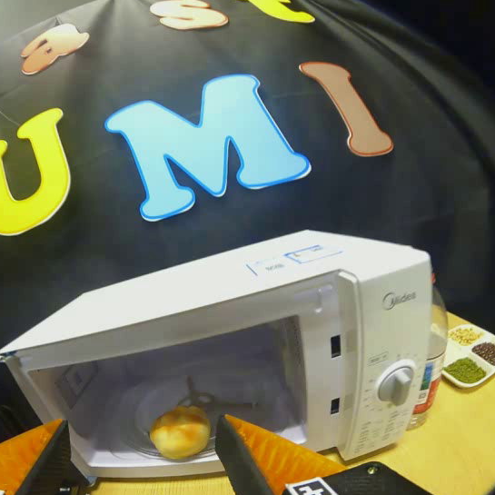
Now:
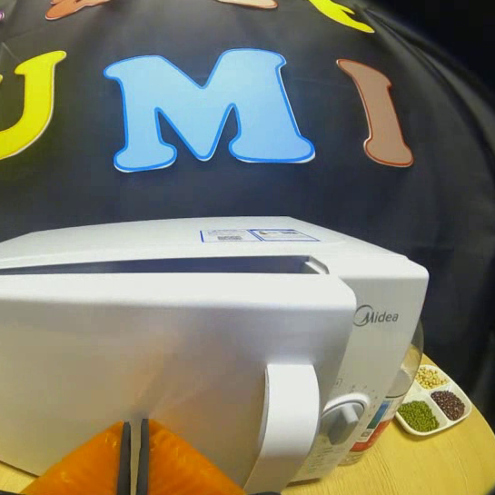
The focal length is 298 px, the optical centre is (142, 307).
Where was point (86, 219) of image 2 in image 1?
[129, 269]
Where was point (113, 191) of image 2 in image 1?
[147, 239]
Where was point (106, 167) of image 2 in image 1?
[135, 219]
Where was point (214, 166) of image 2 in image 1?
[230, 198]
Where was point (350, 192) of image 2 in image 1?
[350, 192]
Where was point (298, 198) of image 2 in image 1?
[308, 208]
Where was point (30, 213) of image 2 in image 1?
[75, 272]
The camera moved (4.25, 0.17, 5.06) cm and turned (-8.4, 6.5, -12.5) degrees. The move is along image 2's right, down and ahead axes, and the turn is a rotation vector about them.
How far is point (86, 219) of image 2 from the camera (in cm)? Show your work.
Match in image 1: (129, 269)
Lens distortion: too large to triangulate
Depth by eye ≈ 53.9 cm
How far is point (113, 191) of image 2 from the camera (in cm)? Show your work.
Match in image 1: (147, 239)
Lens distortion: too large to triangulate
Depth by eye ≈ 50.9 cm
